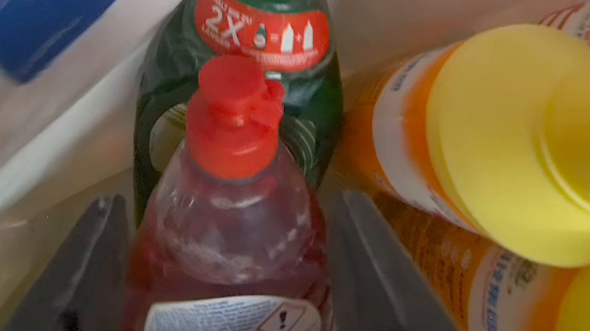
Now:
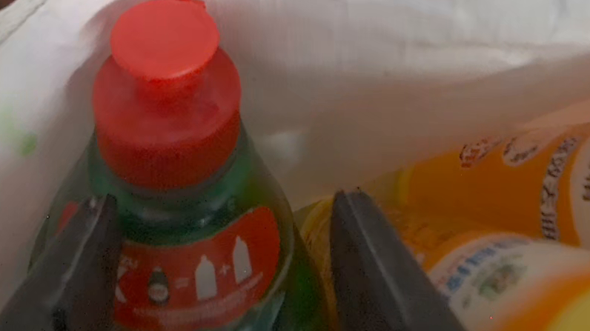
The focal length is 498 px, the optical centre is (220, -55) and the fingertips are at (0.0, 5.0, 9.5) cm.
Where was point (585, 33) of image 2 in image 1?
out of view
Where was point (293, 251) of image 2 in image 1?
[332, 58]
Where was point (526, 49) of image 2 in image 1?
out of view
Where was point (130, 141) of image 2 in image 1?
out of view
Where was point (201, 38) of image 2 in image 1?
out of view
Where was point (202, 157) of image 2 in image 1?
out of view
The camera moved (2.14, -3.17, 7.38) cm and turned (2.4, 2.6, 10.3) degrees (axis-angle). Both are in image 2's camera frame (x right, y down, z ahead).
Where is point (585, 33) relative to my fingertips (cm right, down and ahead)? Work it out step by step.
Same point in image 1: out of view, so can't triangulate
Depth by eye ≈ 9.5 cm
Right of the camera = (x - centre x) · depth / focal length = (585 - 220) · 9.5 / 498 = 7.0 cm
Down from the camera = (y - centre y) · depth / focal length = (33 - (-55)) · 9.5 / 498 = 1.7 cm
Offset = (right, down, depth) - fingertips = (7.0, 1.7, 9.5) - (0.0, 5.0, 9.5) = (7.0, -3.3, 0.0) cm
Between the fingers? no
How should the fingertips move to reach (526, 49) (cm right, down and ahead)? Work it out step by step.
Same point in image 1: out of view, so can't triangulate
Depth by eye ≈ 10.2 cm
Right of the camera = (x - centre x) · depth / focal length = (526 - 220) · 10.2 / 498 = 6.3 cm
Down from the camera = (y - centre y) · depth / focal length = (49 - (-55)) · 10.2 / 498 = 2.1 cm
Offset = (right, down, depth) - fingertips = (6.3, 2.1, 10.2) - (0.0, 5.0, 9.5) = (6.3, -2.9, 0.7) cm
Between the fingers? no
